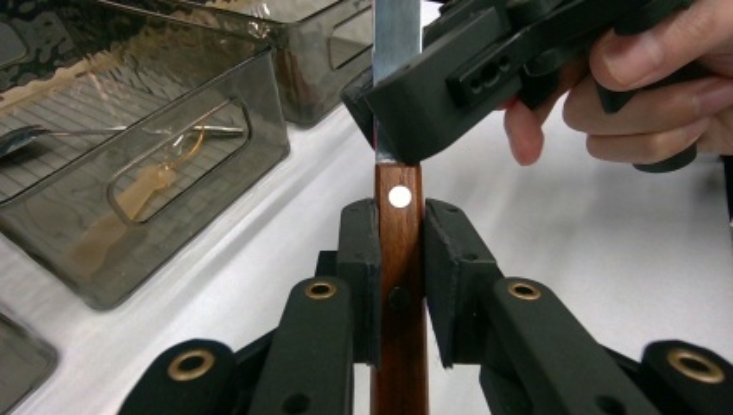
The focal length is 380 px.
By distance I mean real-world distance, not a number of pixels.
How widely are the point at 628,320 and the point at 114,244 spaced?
0.804ft

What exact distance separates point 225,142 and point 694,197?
1.016ft

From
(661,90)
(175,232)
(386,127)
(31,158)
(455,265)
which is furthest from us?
(31,158)

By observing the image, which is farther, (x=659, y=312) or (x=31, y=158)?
(x=31, y=158)

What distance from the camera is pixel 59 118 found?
11.98 inches

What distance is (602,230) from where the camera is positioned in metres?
0.216

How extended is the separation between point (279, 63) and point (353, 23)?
7.4 cm

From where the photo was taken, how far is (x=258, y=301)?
188 mm

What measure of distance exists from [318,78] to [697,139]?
0.216 metres

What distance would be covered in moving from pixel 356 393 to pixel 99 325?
0.129m

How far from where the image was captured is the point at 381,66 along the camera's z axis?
3.94 inches

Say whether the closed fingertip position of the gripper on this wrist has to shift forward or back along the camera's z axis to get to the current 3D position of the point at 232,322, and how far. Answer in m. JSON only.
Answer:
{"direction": "forward", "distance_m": 0.067}

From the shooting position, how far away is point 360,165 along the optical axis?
0.259 meters

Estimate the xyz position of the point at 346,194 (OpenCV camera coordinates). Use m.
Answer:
(-0.013, -0.008, 0.239)

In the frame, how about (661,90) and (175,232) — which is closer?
(661,90)

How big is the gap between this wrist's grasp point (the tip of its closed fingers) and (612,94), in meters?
0.088

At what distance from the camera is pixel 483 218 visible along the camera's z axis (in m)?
0.224

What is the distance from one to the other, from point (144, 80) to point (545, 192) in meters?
0.328

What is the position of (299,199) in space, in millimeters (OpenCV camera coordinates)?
(-42, -5, 236)

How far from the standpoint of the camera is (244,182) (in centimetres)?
23.4

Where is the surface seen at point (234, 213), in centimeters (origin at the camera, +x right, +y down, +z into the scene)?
(-8.1, 0.4, 22.8)

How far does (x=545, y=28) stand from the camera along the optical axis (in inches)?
3.87

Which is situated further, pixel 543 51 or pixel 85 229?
pixel 85 229

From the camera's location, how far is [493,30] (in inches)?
3.93

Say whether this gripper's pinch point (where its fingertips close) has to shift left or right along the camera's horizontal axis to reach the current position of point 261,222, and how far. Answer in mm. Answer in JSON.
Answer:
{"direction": "left", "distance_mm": 72}

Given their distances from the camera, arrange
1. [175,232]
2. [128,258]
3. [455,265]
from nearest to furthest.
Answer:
1. [455,265]
2. [128,258]
3. [175,232]

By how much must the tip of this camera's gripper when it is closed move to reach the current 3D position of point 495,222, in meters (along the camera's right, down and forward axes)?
(0.066, 0.001, 0.108)
